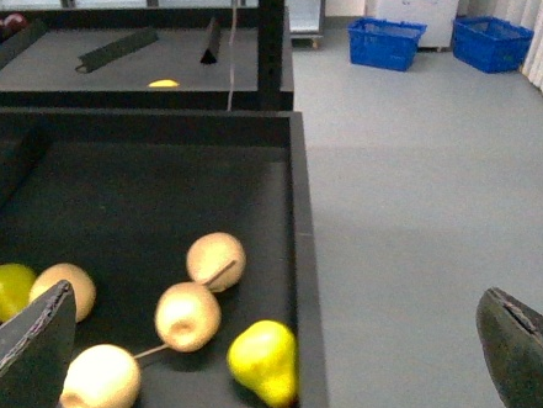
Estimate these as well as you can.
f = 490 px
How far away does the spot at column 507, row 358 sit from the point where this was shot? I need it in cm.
It's 9.4 centimeters away.

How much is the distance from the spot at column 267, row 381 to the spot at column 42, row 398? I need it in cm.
I get 46.0 centimeters.

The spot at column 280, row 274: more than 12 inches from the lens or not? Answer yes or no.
yes

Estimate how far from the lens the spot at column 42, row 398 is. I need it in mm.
I'd say 84 millimeters.

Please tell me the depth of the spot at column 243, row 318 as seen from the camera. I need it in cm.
The depth is 64.0 centimeters.

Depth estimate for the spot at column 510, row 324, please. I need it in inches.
Roughly 3.7 inches from the viewpoint.

